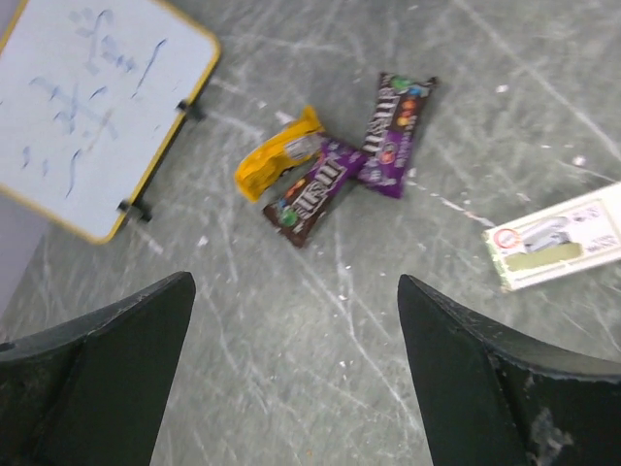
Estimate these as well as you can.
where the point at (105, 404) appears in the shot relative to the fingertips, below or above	Below.
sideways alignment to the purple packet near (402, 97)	Right: 0.08 meters.
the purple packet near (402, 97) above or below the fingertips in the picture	Above.
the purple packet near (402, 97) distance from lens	0.36 meters.
